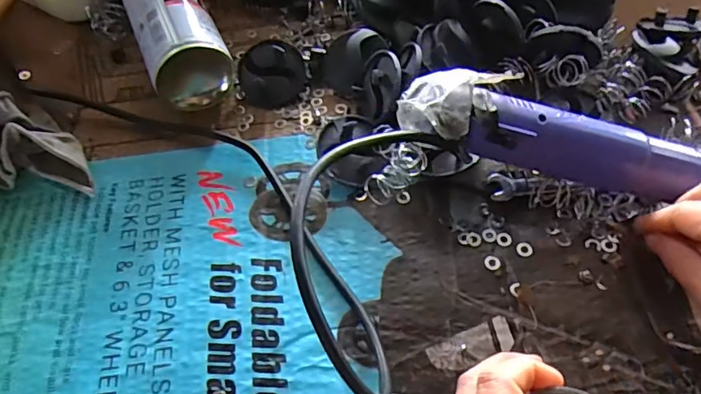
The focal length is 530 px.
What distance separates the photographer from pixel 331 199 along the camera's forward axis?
0.390 metres

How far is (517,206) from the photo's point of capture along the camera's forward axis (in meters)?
0.373

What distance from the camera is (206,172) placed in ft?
1.344

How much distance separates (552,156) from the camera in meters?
0.336

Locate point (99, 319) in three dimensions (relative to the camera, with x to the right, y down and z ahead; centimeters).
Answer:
(-16.6, 8.1, 34.9)

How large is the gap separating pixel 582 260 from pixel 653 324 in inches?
2.17

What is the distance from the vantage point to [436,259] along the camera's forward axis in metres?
0.355

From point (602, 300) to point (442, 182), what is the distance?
132 mm

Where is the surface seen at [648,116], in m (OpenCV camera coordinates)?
(0.236, -0.064, 0.417)

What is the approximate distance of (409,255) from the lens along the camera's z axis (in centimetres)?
35.8

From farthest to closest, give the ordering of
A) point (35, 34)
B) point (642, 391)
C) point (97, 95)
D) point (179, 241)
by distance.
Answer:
1. point (35, 34)
2. point (97, 95)
3. point (179, 241)
4. point (642, 391)

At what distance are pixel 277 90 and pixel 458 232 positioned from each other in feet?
0.629

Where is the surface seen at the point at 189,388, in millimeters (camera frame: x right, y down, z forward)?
(-97, 116, 319)

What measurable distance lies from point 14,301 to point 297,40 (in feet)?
1.011

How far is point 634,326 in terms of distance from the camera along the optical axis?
32.5 centimetres

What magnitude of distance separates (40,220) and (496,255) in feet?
1.090

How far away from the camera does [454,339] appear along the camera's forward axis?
32.7 centimetres

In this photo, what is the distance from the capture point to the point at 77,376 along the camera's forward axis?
0.328 meters

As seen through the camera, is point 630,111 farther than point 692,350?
Yes

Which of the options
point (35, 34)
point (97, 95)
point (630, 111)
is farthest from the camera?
point (35, 34)

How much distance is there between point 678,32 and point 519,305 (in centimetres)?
27.8

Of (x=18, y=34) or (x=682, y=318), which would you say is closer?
(x=682, y=318)

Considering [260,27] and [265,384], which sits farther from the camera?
[260,27]
